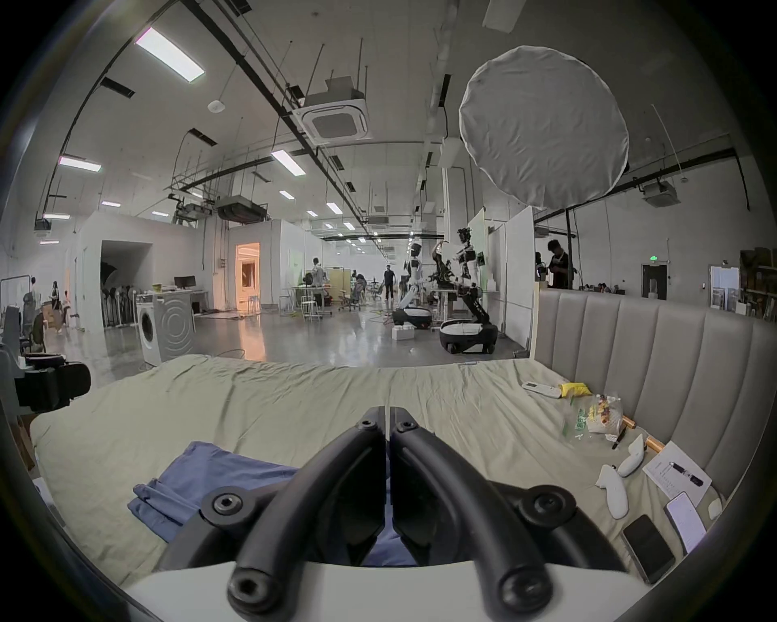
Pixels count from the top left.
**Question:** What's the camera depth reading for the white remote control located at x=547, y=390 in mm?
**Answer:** From the viewpoint of this photo, the white remote control located at x=547, y=390 is 643 mm away.

